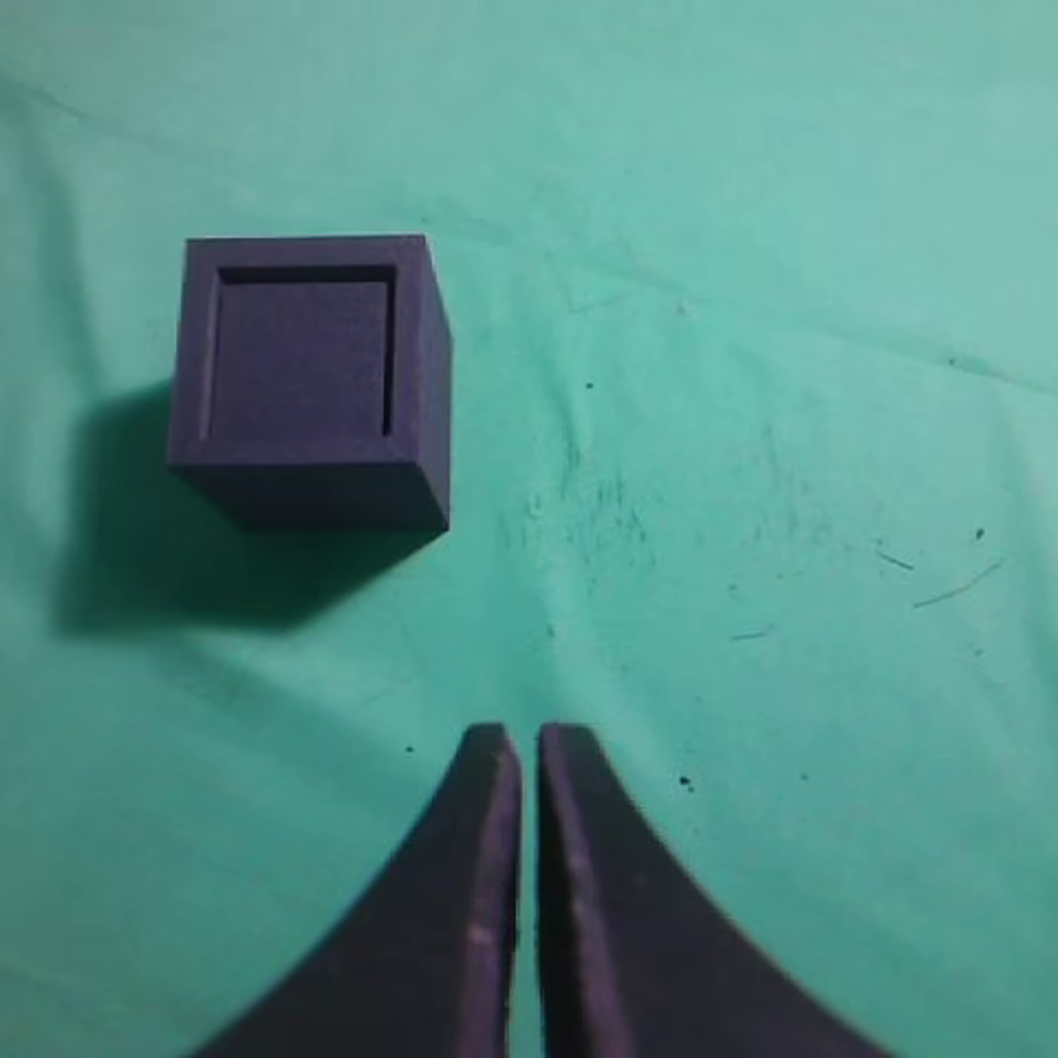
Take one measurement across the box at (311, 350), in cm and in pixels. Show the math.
True span: about 10.9 cm
Opposite edges: (307, 530), (315, 237)
Span in pixels = sqrt((315 - 307)^2 + (530 - 237)^2) = 293 px
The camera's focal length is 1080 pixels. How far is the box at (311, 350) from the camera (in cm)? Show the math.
Distance from the camera = focal length * true span / span in pixels = 1080 * 10.9 / 293 = 40.2 cm
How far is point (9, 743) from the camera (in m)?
0.40
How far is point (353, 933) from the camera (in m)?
0.08
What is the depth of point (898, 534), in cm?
40.6
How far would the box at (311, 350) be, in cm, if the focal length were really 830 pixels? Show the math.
Distance from the camera = focal length * true span / span in pixels = 830 * 10.9 / 293 = 30.9 cm
